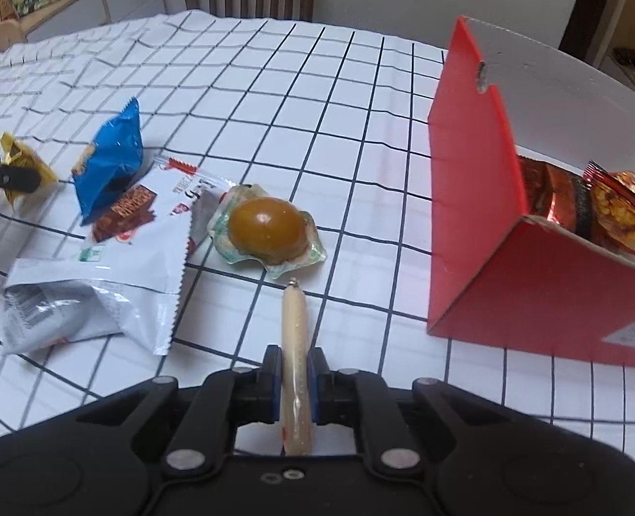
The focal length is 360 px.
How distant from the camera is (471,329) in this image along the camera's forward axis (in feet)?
0.60

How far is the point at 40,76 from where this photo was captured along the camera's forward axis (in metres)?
0.36

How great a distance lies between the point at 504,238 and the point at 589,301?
2.40 inches

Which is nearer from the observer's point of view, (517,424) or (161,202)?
(517,424)

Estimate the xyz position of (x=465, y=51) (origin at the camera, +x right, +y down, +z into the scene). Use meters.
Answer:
(0.099, -0.135, 0.197)

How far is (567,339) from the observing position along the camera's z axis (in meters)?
0.17

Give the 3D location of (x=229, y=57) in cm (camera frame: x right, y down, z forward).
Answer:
(-9.4, -22.3, 35.2)

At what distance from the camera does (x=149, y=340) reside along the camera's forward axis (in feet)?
0.48

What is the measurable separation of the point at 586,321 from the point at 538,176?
0.11 m

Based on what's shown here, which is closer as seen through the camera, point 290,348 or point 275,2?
point 290,348

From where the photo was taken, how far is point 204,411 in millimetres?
72

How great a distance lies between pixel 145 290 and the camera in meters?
0.15

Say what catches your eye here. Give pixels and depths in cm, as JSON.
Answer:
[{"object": "sausage stick", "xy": [294, 347], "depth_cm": 13.9}, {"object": "red box", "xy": [542, 289], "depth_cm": 13.3}]

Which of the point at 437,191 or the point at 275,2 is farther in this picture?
the point at 275,2

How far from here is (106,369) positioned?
17.4 cm

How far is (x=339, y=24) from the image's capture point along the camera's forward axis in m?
0.97

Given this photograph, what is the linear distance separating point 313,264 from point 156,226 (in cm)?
9.4

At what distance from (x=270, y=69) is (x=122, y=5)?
0.79m
